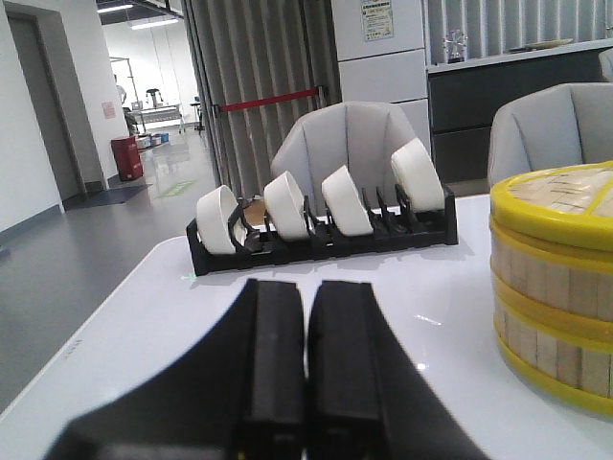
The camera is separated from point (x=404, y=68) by 317 centimetres.
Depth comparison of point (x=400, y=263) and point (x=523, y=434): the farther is point (x=400, y=263).
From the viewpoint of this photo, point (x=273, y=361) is 9 centimetres away.
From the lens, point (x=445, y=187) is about 70 centimetres away.
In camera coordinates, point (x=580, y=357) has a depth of 35 centimetres.
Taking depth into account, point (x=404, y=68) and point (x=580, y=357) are 305 centimetres apart.
